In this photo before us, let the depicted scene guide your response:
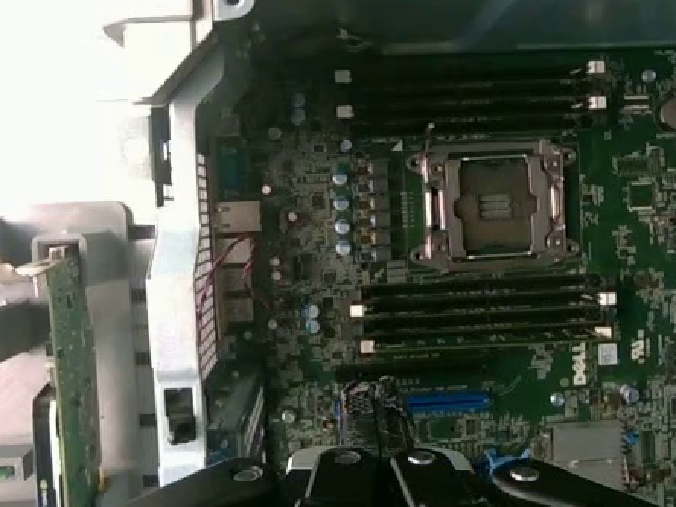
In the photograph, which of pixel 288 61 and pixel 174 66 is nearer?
pixel 174 66

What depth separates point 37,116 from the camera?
0.37 meters

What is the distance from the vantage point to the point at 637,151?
14.12 inches

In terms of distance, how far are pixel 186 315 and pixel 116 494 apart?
0.21 metres

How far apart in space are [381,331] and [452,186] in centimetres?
9.5

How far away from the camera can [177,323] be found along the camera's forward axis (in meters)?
0.21

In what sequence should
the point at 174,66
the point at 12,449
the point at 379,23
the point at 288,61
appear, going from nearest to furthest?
1. the point at 174,66
2. the point at 379,23
3. the point at 288,61
4. the point at 12,449

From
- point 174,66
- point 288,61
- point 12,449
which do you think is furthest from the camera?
point 12,449

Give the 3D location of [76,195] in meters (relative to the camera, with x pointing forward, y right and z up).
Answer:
(0.373, -0.163, 0.036)

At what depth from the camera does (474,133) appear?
1.165ft

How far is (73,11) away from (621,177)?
0.35 meters

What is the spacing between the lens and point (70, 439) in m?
0.31

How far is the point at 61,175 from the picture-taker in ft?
1.22

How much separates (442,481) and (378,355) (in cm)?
26.1

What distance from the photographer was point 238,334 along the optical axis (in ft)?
1.14

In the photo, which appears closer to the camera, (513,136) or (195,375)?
(195,375)

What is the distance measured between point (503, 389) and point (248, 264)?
0.17m

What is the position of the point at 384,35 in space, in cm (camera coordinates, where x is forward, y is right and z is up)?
(31.4, 2.5, 11.6)

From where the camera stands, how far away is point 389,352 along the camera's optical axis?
0.36 meters

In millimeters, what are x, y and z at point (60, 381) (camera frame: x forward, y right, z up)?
(298, -137, -63)

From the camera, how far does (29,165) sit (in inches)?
14.64

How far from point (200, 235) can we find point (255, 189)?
0.13 m

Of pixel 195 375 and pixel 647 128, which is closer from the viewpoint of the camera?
pixel 195 375
